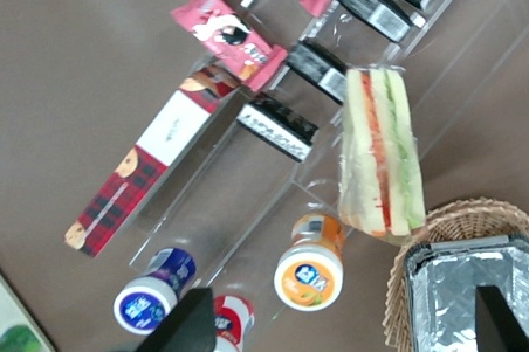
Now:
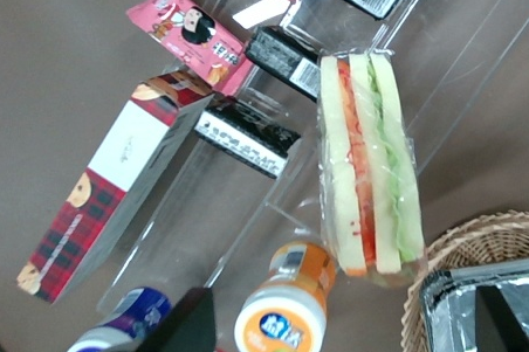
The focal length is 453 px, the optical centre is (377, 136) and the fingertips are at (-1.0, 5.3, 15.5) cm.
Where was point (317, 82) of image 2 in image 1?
[343, 88]
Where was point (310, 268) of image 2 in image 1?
[329, 233]
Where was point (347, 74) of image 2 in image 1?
[368, 84]
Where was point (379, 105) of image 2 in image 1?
[393, 111]
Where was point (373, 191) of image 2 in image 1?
[389, 176]
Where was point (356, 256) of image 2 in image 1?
[378, 223]
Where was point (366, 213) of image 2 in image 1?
[385, 192]
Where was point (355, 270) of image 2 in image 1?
[377, 232]
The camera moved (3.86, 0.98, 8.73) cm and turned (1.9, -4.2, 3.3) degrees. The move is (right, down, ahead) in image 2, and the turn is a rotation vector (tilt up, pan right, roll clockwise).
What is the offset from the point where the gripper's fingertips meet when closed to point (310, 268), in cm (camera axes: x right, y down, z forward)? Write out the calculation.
Same point in image 1: (329, 233)
Lens distortion: small
With the camera's turn undone = (329, 233) rotated by (-1.9, 4.2, -3.3) degrees = (368, 250)
Shift in x = 368 - 310 = 58 px
Pixels from centre = 368 - 377 = -9 px
Depth = (focal length * move right - pixels from centre * move ahead) / shift = (453 * 3.86 - (-9) * 8.73) / 58 = (1748.58 - (-78.57)) / 58 = 1827.15 / 58 = 31.5 cm
Right of the camera = (x - centre x) * depth / focal length = (310 - 377) * 31.5 / 453 = -4.7 cm
Down from the camera = (y - centre y) * depth / focal length = (268 - 136) * 31.5 / 453 = 9.2 cm
Offset = (right, down, depth) - fingertips = (-4.7, 9.2, 31.5) - (-1.0, 5.3, 15.5) = (-3.7, 3.9, 16.0) cm
Would closing now pinch that exact spot? no
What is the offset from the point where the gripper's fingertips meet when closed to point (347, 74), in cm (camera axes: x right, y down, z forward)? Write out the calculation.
Same point in image 1: (368, 84)
Lens distortion: small
With the camera's turn undone = (368, 84) rotated by (-1.9, 4.2, -3.3) degrees = (399, 99)
Shift in x = 399 - 347 = 52 px
Pixels from centre = 399 - 377 = 22 px
Depth = (focal length * move right - pixels from centre * move ahead) / shift = (453 * 3.86 - 22 * 8.73) / 52 = (1748.58 - 192.06) / 52 = 1556.52 / 52 = 29.9 cm
Right of the camera = (x - centre x) * depth / focal length = (347 - 377) * 29.9 / 453 = -2.0 cm
Down from the camera = (y - centre y) * depth / focal length = (74 - 136) * 29.9 / 453 = -4.1 cm
Offset = (right, down, depth) - fingertips = (-2.0, -4.1, 29.9) - (-1.0, 5.3, 15.5) = (-1.0, -9.4, 14.4) cm
Would closing now pinch that exact spot? no
